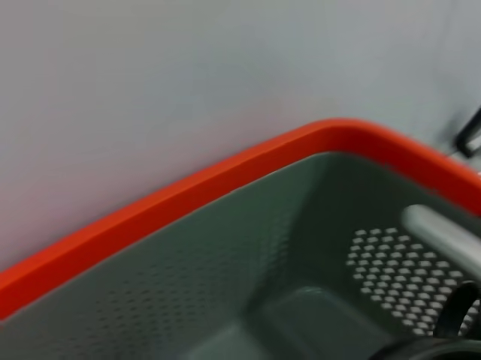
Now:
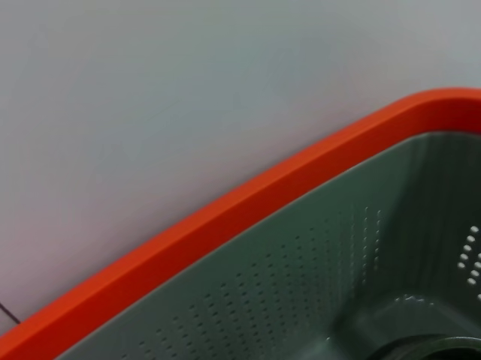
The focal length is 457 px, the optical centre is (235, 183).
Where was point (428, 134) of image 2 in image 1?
[327, 153]
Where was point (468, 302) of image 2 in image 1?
[354, 294]
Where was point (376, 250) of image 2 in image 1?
[283, 246]
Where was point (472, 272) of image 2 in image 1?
[356, 269]
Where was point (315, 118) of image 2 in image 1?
[240, 132]
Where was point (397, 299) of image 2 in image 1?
[298, 290]
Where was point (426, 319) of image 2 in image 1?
[321, 308]
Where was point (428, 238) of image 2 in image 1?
[325, 239]
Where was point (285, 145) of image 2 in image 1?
[215, 152]
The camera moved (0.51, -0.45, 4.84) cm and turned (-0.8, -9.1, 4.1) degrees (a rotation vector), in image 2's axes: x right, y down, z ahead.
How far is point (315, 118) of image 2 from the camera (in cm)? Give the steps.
Match in image 1: (240, 132)
Lens distortion: small
Without the rotation = (240, 132) rotated by (0.8, 9.1, -4.1) degrees = (309, 122)
Shift in x = 309 - 315 = -6 px, too small to triangulate
Depth: about 25.3 cm
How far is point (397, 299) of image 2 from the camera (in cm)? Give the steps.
Match in image 1: (298, 290)
Lens distortion: small
Without the rotation = (298, 290) rotated by (0.8, 9.1, -4.1) degrees = (382, 280)
Shift in y = 280 - 299 = -19 px
Pixels from centre = 280 - 183 = 97 px
Depth = (focal length * move down - pixels from centre * move ahead) / shift = (457 * (-0.45) - 97 * 4.84) / (-19) = (-205.65 - 469.48) / (-19) = -675.13 / (-19) = 35.5 cm
